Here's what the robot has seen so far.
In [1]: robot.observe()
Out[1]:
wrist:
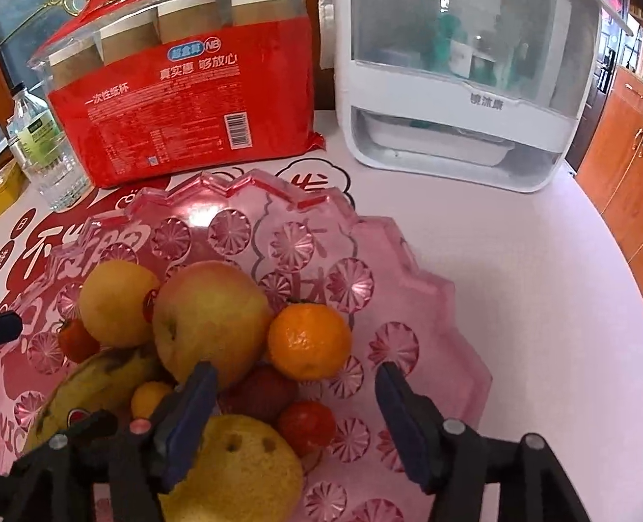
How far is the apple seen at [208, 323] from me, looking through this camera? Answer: 12.1 centimetres
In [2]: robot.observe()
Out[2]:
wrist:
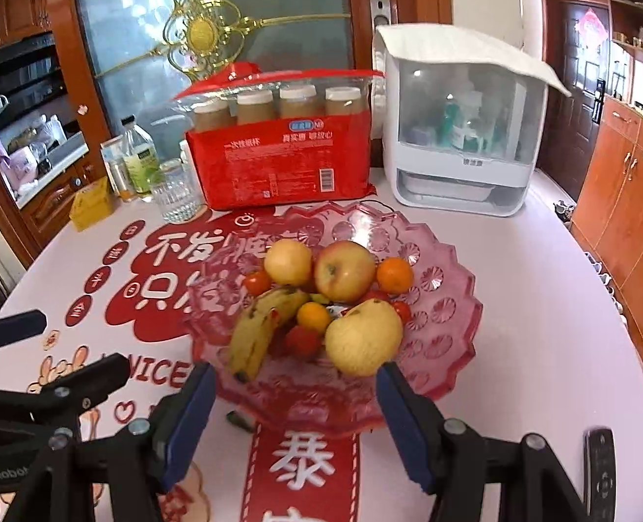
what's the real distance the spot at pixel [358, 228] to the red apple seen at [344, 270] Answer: 9.1 centimetres
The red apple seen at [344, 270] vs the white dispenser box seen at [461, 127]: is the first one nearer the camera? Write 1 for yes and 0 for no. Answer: 1
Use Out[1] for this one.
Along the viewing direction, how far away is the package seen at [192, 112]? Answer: 24.8 centimetres
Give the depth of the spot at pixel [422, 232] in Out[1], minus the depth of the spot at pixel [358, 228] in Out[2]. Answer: -12.2 centimetres
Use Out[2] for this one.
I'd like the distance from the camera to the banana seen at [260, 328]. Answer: 24.5 centimetres
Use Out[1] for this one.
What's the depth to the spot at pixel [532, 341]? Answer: 18.2 centimetres
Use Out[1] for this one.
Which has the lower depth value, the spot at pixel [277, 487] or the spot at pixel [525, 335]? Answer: The spot at pixel [277, 487]
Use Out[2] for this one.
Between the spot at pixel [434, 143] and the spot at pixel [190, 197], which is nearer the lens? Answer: The spot at pixel [434, 143]
